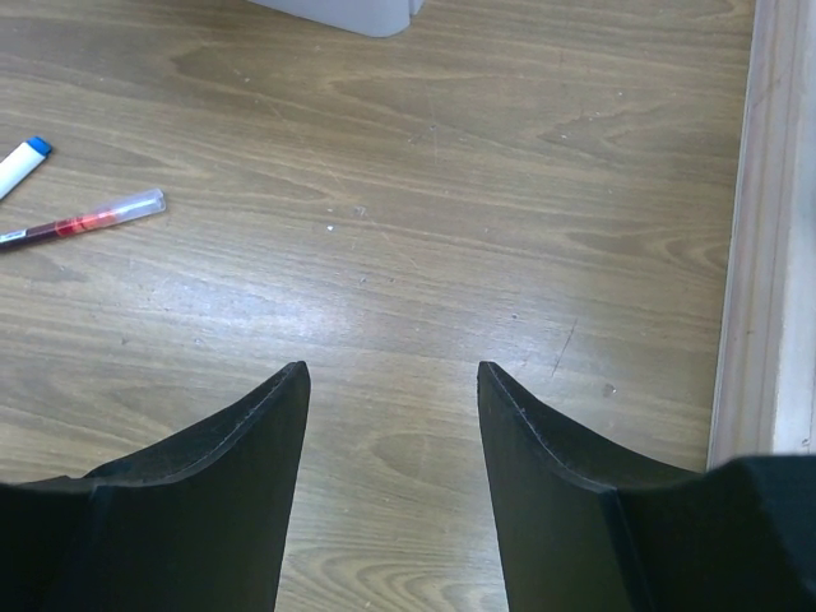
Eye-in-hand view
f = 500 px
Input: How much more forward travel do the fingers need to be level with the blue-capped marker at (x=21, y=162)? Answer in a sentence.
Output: Only counting the approach direction, the blue-capped marker at (x=21, y=162) is forward of the fingertip plane by 189mm.
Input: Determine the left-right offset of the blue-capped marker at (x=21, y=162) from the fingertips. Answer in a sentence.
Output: Compared with the fingertips, the blue-capped marker at (x=21, y=162) sits off to the side by 236mm left.
